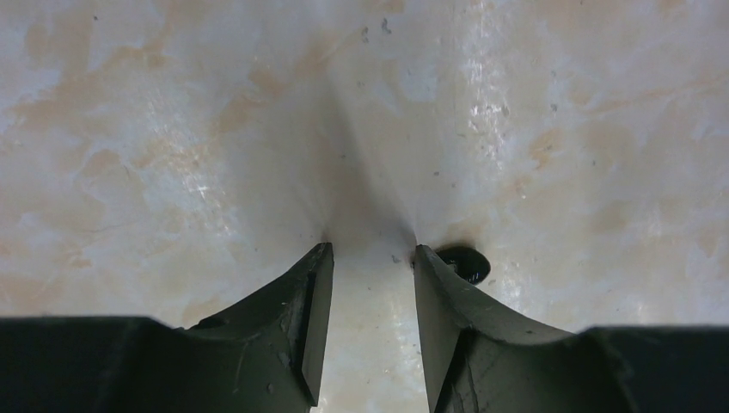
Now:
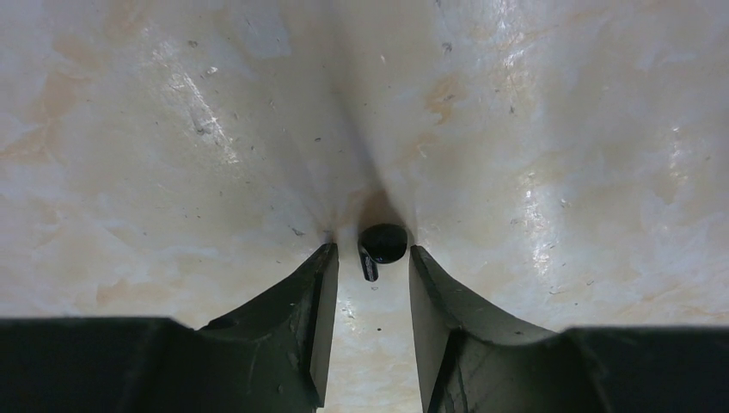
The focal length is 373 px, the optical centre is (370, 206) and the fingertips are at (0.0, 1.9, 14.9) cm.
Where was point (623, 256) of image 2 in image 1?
[668, 305]
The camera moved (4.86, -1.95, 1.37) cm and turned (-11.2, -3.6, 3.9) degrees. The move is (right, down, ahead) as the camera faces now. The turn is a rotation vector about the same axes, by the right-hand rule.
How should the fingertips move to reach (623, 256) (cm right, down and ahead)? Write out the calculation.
In image 1: (668, 305)
Lens distortion: small
With the camera's turn undone = (668, 305) rotated by (11.2, 3.6, -3.9) degrees = (703, 212)
Disparity in x = 703 - 623 = 80 px
Pixels from centre = 703 - 370 = 333 px
Depth = (focal length × move right - pixels from centre × move ahead) / disparity = (373 × 4.86 - 333 × 1.37) / 80 = (1812.78 - 456.21) / 80 = 1356.57 / 80 = 17.0 cm
Right of the camera = (x - centre x) × depth / focal length = (623 - 370) × 17.0 / 373 = 11.5 cm
Down from the camera = (y - centre y) × depth / focal length = (256 - 206) × 17.0 / 373 = 2.3 cm
From the fingertips = (right, down, depth) - fingertips = (11.5, 2.3, 17.0) - (0.0, 1.9, 14.9) = (11.5, 0.4, 2.1) cm
Between the fingers? no
